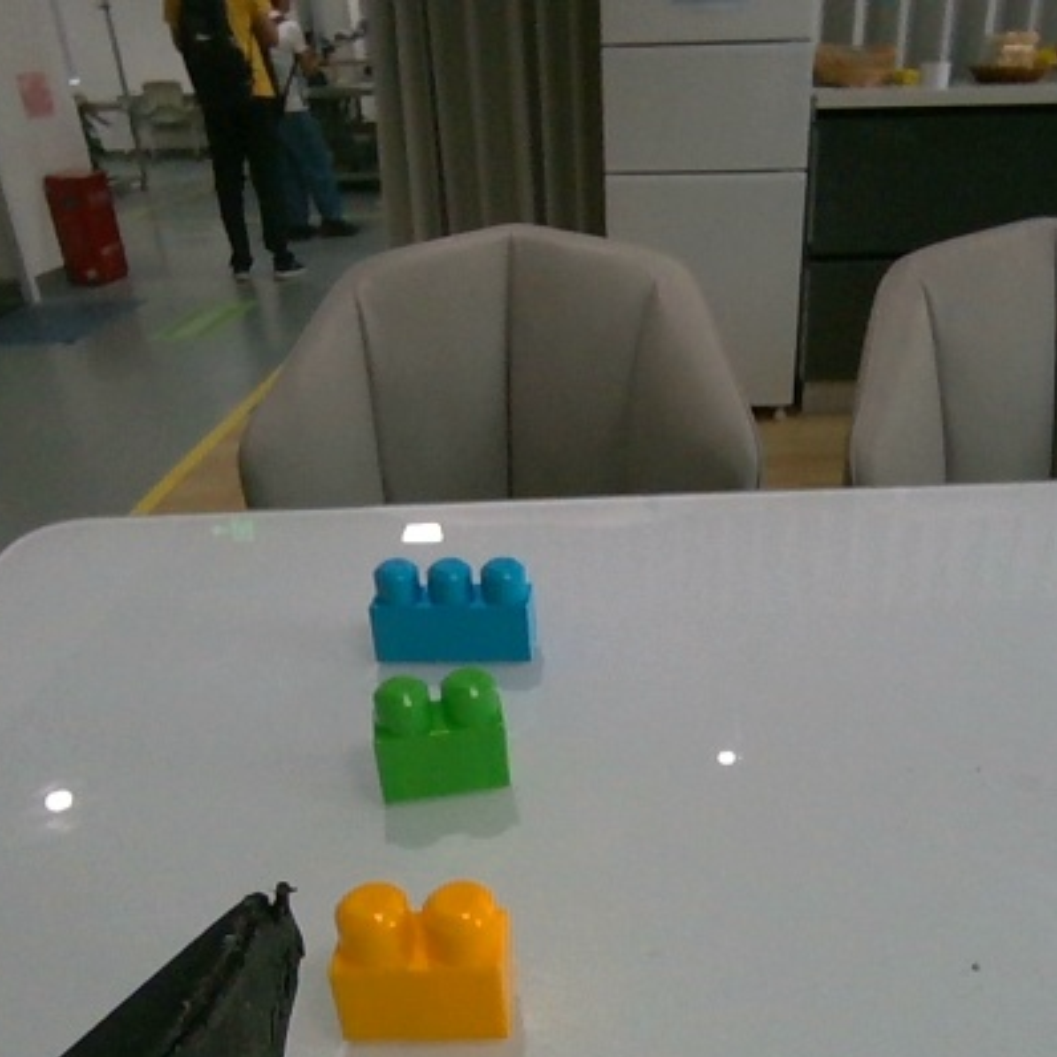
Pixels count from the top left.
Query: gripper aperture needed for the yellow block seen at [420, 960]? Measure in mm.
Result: 65 mm
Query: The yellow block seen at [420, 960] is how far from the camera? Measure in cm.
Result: 37.6 cm
